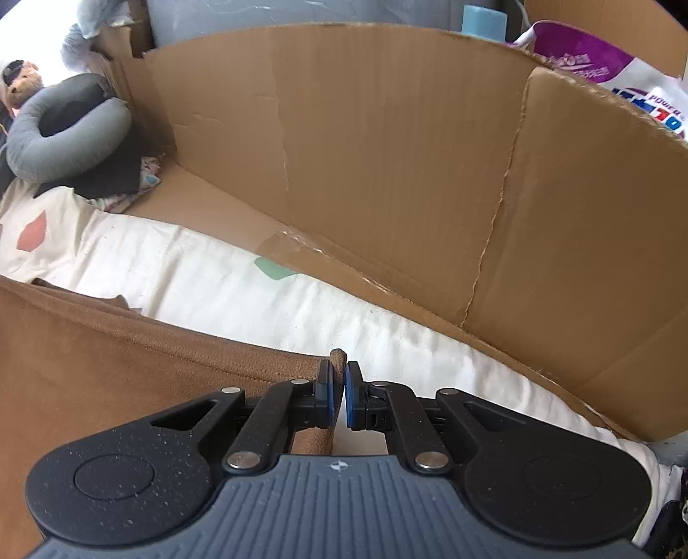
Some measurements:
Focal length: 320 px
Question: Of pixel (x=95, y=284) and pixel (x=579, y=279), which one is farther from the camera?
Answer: pixel (x=95, y=284)

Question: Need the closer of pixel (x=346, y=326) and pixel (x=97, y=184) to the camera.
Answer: pixel (x=346, y=326)

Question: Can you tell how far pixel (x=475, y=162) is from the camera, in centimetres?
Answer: 15

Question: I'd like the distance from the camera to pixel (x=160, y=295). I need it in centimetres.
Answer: 27

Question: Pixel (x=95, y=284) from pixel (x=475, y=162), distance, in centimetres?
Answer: 37

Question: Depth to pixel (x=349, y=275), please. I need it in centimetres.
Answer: 30

